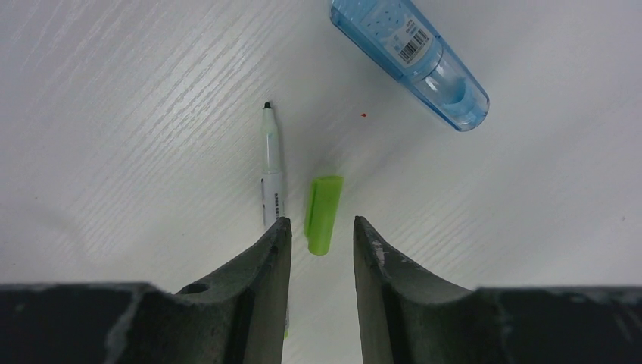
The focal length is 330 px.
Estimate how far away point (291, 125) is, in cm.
15.1
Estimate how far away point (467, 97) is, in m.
0.144
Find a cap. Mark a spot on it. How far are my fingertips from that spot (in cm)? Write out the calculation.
Where the fingertips would meet: at (321, 224), depth ≈ 14.9 cm
Cap: at (326, 186), depth ≈ 15.7 cm
Forward = object depth - fingertip depth = 15.7 - 14.9 = 0.8 cm
Right of the fingertips ≈ 0.2 cm
Down from the fingertips ≈ -1.7 cm
Straight-line distance = √(forward² + right² + down²) = √(0.8² + 0.2² + (-1.7)²) = 1.9 cm
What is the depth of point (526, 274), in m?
0.195
